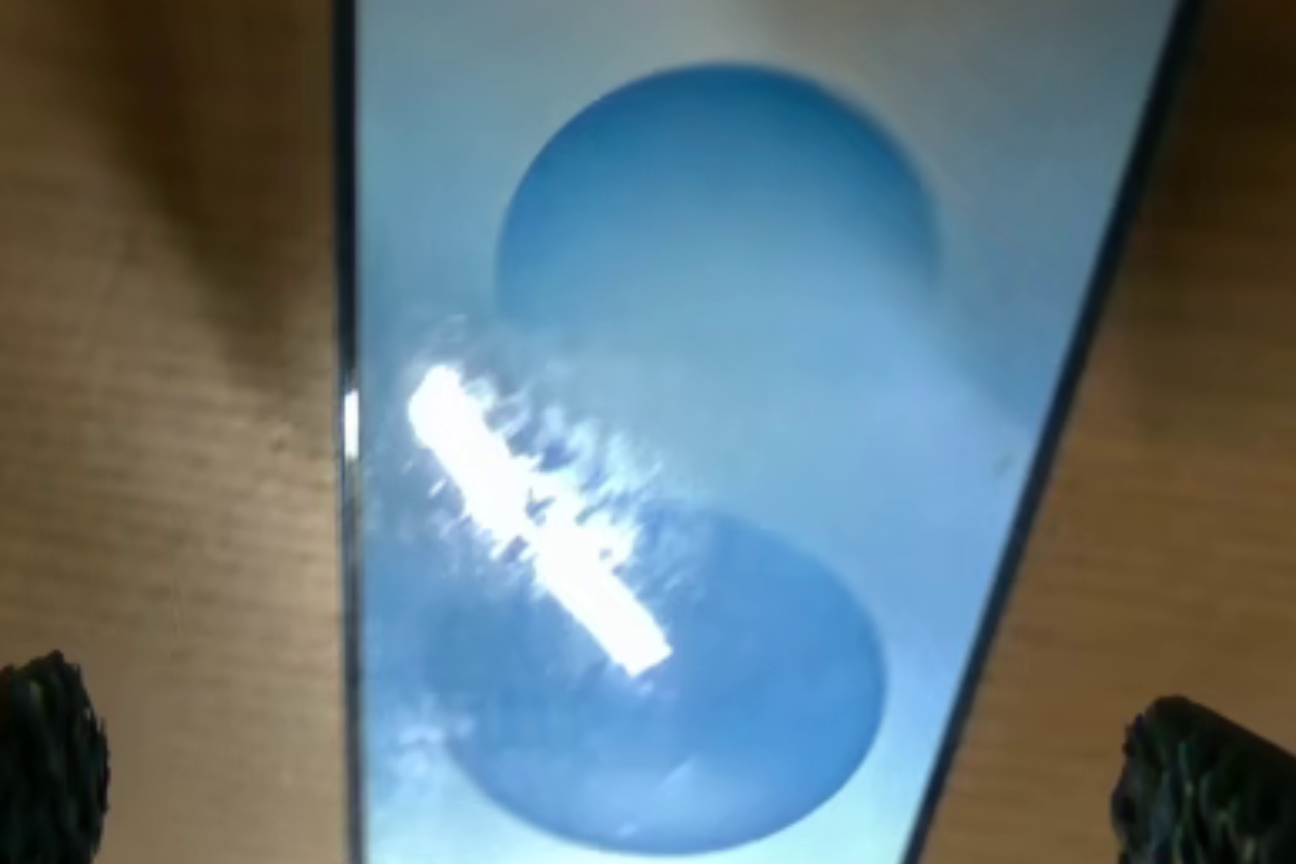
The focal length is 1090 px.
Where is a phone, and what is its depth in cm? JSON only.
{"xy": [768, 18], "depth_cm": 9.5}
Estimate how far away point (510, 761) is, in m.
0.14
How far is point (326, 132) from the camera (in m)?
0.11
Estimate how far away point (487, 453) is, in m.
0.12
